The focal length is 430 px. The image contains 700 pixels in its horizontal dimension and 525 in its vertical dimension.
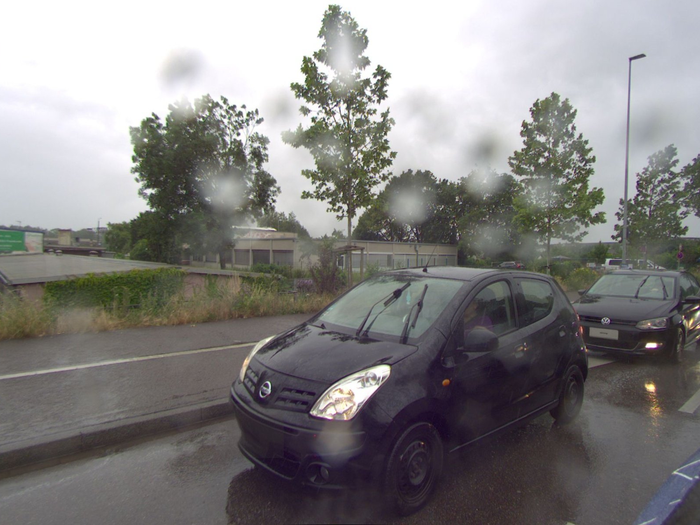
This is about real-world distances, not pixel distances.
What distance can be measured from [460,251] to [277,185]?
43441 mm

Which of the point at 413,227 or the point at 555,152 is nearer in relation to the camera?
the point at 555,152

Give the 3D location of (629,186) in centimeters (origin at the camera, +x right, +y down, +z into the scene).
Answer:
(1518, -398, 2399)

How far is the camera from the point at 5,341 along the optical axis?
6.17 meters

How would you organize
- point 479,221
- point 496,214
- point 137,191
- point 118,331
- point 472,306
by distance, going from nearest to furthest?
point 472,306 → point 118,331 → point 137,191 → point 479,221 → point 496,214

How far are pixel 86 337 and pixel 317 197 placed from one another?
7.04m

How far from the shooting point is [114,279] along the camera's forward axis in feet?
57.7

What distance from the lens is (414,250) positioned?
60.0 m

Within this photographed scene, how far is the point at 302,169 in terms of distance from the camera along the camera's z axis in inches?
531

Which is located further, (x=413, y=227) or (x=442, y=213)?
(x=413, y=227)

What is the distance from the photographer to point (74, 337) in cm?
654

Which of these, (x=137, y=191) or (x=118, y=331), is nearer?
(x=118, y=331)

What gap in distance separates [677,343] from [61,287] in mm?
18782

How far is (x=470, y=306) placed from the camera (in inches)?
149

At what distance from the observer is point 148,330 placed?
718 centimetres

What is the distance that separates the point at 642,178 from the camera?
28.0 metres

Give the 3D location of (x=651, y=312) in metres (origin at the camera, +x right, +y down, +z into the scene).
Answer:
(4.58, 0.73, 6.75)

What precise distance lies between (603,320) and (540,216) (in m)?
14.1

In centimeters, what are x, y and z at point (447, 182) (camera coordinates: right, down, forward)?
(1681, -1333, 7555)

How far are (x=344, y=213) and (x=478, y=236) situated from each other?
5112 centimetres

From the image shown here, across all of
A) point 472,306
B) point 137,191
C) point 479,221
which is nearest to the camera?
point 472,306

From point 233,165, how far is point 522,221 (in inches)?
970

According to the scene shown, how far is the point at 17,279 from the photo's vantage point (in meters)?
15.5
